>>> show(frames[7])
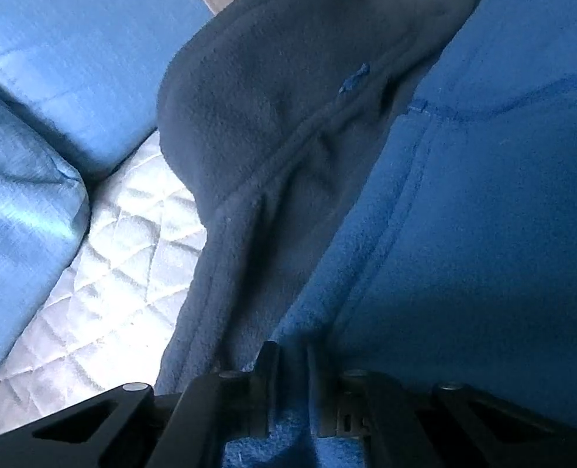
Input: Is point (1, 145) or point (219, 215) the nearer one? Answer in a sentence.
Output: In the depth comparison of point (1, 145) and point (219, 215), the closer one is point (219, 215).
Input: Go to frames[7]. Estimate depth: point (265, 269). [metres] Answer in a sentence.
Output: The camera depth at point (265, 269) is 0.192 meters.
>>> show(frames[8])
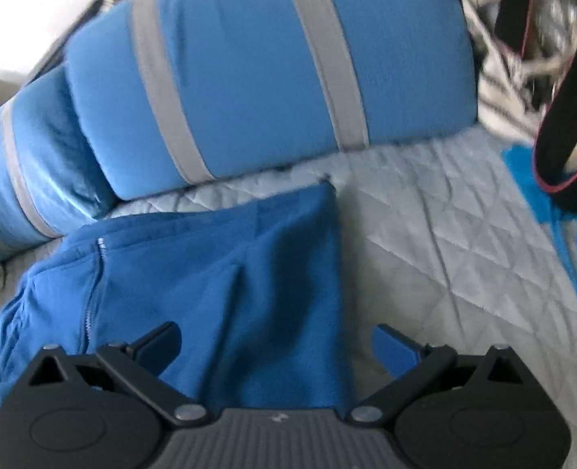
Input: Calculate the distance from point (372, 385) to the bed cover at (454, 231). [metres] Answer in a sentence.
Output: The straight-line distance between point (372, 385) and the bed cover at (454, 231) is 0.168 meters.
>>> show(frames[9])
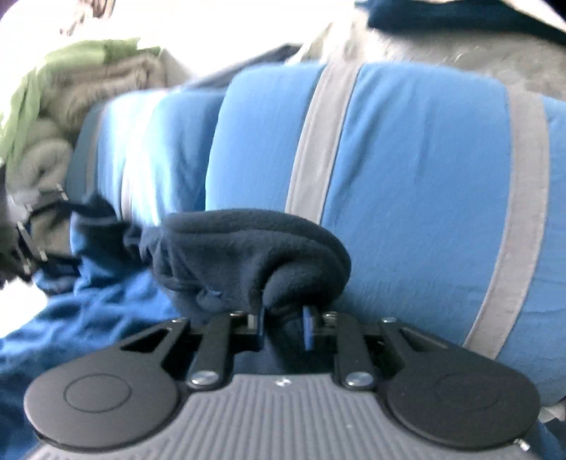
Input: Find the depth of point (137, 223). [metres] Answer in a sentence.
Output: Point (137, 223) is at a depth of 0.428 meters.
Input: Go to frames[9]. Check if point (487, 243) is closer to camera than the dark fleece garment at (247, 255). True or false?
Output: false
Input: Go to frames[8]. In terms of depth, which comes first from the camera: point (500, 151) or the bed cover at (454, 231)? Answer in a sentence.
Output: Of the bed cover at (454, 231) and point (500, 151), the one nearer the lens is the bed cover at (454, 231).
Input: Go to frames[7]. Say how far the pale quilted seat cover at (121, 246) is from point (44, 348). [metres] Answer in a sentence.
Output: From the pale quilted seat cover at (121, 246) to point (44, 348) it is 0.091 meters.
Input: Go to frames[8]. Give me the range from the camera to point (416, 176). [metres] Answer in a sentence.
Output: Measured from the camera, point (416, 176) is 0.327 meters away.
